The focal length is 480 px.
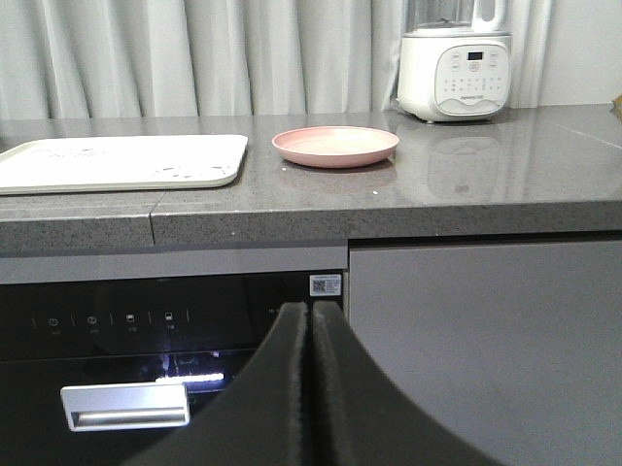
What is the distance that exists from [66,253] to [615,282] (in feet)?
2.198

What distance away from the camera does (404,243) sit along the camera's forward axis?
0.586 meters

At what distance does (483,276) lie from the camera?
1.973 feet

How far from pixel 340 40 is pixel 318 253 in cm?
68.2

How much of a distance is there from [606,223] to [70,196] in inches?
25.62

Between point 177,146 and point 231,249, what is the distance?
1.048 ft

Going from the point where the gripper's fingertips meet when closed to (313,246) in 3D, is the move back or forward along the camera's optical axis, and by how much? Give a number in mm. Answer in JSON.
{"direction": "forward", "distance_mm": 459}

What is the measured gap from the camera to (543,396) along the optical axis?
0.678 meters

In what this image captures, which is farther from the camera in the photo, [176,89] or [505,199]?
[176,89]

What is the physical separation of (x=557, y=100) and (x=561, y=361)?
2.413ft

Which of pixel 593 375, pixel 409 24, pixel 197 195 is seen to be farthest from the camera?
pixel 409 24

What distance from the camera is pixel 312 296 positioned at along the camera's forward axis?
1.993ft

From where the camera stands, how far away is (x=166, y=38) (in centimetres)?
106.6

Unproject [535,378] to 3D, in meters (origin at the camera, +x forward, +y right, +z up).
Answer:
(0.665, 0.309, -0.220)

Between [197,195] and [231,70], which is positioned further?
[231,70]

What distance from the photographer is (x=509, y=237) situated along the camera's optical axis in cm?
58.9

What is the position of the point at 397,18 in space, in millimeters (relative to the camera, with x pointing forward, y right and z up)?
(1074, 194, 442)

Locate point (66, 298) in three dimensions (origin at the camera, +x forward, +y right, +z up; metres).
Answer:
(0.592, -0.295, -0.098)

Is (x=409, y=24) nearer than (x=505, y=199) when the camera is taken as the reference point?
No

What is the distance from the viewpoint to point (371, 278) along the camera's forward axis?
0.597m

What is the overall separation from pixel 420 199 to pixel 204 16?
0.746m

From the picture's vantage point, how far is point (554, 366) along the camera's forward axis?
2.160 ft

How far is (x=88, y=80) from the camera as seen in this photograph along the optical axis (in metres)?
1.117

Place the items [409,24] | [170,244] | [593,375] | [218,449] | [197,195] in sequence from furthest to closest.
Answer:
1. [409,24]
2. [593,375]
3. [197,195]
4. [170,244]
5. [218,449]

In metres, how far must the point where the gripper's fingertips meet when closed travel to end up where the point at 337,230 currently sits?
0.443

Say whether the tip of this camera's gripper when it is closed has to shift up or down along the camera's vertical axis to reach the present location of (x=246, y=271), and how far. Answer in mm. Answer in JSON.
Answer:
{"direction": "down", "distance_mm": 35}

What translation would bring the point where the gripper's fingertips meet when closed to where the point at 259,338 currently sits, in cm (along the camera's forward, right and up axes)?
(50.8, -6.5, -12.7)
